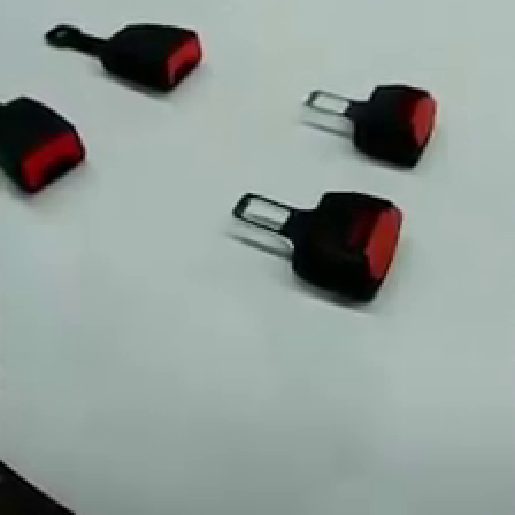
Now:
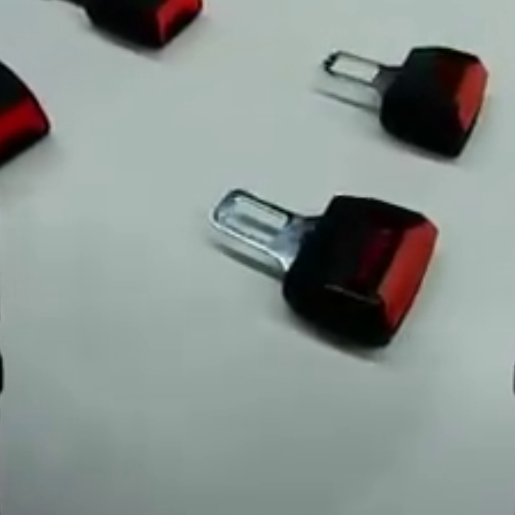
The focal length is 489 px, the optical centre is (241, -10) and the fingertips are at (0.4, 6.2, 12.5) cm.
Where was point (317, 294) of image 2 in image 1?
[318, 258]
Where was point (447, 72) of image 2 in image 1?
[403, 104]
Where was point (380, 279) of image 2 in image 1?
[365, 244]
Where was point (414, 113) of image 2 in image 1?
[379, 135]
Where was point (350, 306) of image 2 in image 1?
[343, 265]
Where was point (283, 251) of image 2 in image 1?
[290, 236]
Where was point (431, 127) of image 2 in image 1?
[392, 145]
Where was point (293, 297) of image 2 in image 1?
[300, 268]
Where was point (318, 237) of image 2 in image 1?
[315, 222]
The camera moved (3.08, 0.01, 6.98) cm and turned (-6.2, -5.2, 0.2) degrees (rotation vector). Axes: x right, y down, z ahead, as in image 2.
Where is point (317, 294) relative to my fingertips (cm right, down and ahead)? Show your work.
In image 1: (318, 258)
Lens distortion: noticeable, but triangulation still works here
Corrected for the turn = (318, 258) rotated by (6.2, 5.2, -0.2) degrees = (360, 197)
Parallax in y = 197 - 294 = -97 px
Pixels from centre = 197 - (-10) = 207 px
Depth = (focal length * move down - pixels from centre * move ahead) / parallax = (489 * 0.01 - 207 * 6.98) / (-97) = (4.89 - 1444.86) / (-97) = -1439.97 / (-97) = 14.8 cm
Right of the camera ~ 2.7 cm
Down from the camera ~ 10.9 cm
Offset = (right, down, depth) - fingertips = (2.7, 10.9, 14.8) - (0.4, 6.2, 12.5) = (2.3, 4.7, 2.3) cm
Would closing now pinch that exact spot? no
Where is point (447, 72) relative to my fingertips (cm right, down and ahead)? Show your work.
In image 1: (403, 104)
Lens distortion: too large to triangulate
Depth by eye ~ 22.5 cm
Right of the camera ~ 10.2 cm
Down from the camera ~ 4.1 cm
Offset = (right, down, depth) - fingertips = (10.2, 4.1, 22.5) - (0.4, 6.2, 12.5) = (9.8, -2.1, 10.0) cm
Would closing now pinch that exact spot? no
